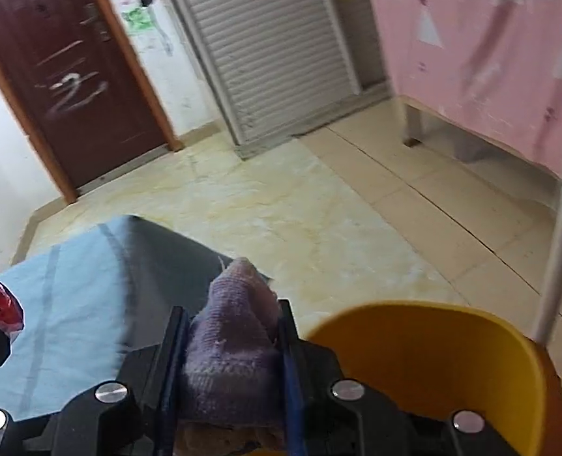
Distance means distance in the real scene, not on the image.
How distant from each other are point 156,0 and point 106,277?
2116 mm

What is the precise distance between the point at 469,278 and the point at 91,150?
235.9 centimetres

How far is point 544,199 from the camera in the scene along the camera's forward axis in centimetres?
115.5

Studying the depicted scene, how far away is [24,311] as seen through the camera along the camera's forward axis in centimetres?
28.7

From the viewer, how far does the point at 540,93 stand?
0.899 metres

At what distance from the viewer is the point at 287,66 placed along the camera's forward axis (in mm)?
1959

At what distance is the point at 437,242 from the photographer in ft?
4.116

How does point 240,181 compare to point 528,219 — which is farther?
point 240,181

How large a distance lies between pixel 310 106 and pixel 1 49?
1967 mm

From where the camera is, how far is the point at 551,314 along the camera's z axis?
43.3cm

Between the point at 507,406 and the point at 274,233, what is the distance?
1317 mm

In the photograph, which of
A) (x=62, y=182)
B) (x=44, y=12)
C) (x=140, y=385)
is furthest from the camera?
(x=62, y=182)

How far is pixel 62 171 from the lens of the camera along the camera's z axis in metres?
2.407

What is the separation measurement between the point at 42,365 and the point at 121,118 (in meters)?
2.476

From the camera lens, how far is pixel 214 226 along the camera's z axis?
1.733 m

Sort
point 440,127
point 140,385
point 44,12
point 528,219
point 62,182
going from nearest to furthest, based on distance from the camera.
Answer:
point 140,385 < point 528,219 < point 440,127 < point 44,12 < point 62,182

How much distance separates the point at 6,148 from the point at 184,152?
1.230 meters

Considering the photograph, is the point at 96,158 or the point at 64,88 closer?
the point at 64,88

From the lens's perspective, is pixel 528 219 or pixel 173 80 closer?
pixel 528 219

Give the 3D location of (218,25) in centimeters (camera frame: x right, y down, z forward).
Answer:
(-27.7, -98.0, 174.0)

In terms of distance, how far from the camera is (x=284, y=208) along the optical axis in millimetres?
1681

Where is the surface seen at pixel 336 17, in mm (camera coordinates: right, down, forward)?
(322, -1094, 1888)

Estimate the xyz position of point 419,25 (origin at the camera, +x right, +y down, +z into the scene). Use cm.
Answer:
(51.9, -71.4, 124.9)
